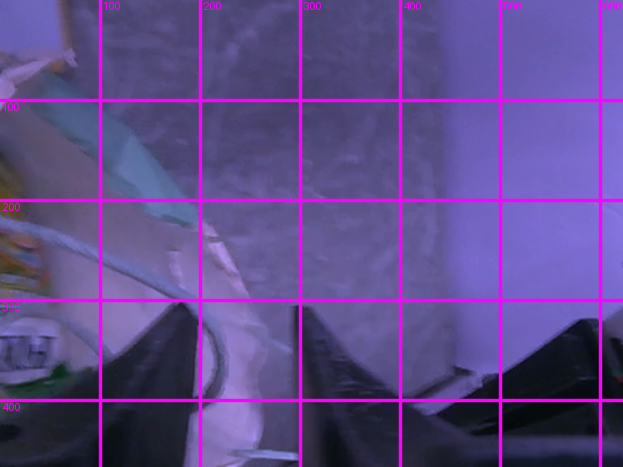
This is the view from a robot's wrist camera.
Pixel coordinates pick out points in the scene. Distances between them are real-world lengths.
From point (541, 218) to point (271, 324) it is 0.414 m.
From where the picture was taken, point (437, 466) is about 0.034 m away.
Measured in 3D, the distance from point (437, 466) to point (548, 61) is 0.870 m.
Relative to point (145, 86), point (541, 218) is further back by 0.316 m.
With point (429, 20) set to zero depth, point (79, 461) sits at -0.790 m.
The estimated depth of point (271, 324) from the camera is 0.656 m.
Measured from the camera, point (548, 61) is 0.821 m away.
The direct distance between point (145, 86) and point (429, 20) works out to 0.462 m.
